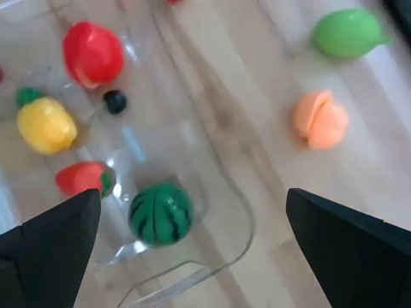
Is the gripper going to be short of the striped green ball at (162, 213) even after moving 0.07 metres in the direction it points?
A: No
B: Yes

B

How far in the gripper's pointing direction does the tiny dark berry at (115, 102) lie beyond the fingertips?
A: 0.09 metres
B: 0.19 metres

B

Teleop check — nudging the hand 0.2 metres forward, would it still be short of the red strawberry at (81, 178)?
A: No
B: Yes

A

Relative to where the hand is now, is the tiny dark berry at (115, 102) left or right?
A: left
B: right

A

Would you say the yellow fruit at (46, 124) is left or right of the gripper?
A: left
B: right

A

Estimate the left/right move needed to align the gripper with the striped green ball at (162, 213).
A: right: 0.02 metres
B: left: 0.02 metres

B

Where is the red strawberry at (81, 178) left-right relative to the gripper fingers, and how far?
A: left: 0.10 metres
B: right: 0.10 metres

A

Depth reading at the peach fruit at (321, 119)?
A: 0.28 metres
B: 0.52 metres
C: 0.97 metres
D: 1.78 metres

A

